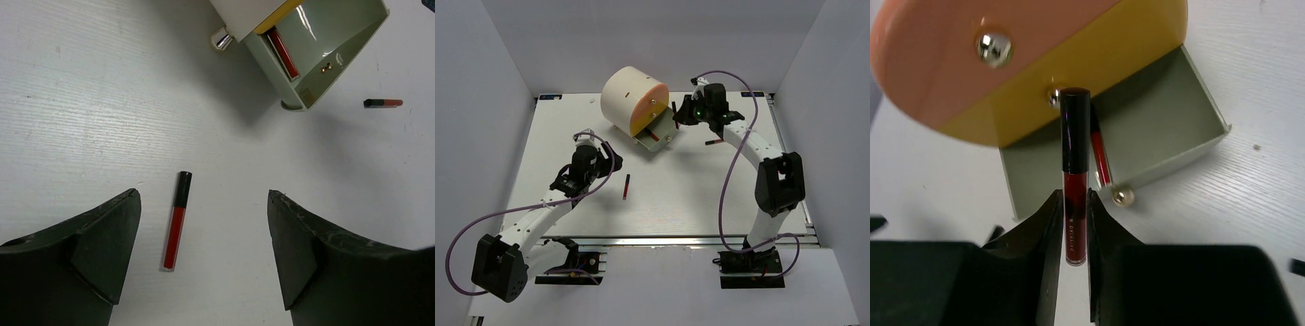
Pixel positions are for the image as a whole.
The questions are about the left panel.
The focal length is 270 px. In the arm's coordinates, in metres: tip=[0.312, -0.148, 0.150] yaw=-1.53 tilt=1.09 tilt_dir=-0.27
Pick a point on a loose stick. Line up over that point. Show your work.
Loose stick: pixel (175, 221)
Spot straight below the gripper: (138, 196)
Error right in the picture ≈ 0.038 m
Error up in the picture ≈ -0.026 m
Picture right, in the arm's axes = (cos(yaw), sin(yaw)) = (cos(-1.53), sin(-1.53)) = (0.041, -0.999)
Picture up, in the arm's axes = (-sin(yaw), cos(yaw)) = (0.999, 0.041)
Move = error right · picture right + error up · picture up = 0.038 · (0.041, -0.999) + (-0.026) · (0.999, 0.041) = (-0.024, -0.039) m
Target = tip + move = (0.312, -0.148) + (-0.024, -0.039) = (0.288, -0.187) m
Length of the move = √((-0.024)² + (-0.039)²) = 0.046 m
Lined up before moving (within 0.02 m)? 0.046 ≥ 0.02, so no
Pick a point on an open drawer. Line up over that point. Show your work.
Open drawer: pixel (347, 41)
Spot straight below the gripper: (138, 196)
Error right in the picture ≈ 0.254 m
Error up in the picture ≈ 0.210 m
Picture right, in the arm's axes = (cos(yaw), sin(yaw)) = (cos(-1.53), sin(-1.53)) = (0.041, -0.999)
Picture up, in the arm's axes = (-sin(yaw), cos(yaw)) = (0.999, 0.041)
Move = error right · picture right + error up · picture up = 0.254 · (0.041, -0.999) + 0.210 · (0.999, 0.041) = (0.220, -0.245) m
Target = tip + move = (0.312, -0.148) + (0.220, -0.245) = (0.532, -0.393) m
Length of the move = √(0.220² + (-0.245)²) = 0.329 m
Lined up before moving (within 0.02 m)? 0.329 ≥ 0.02, so no
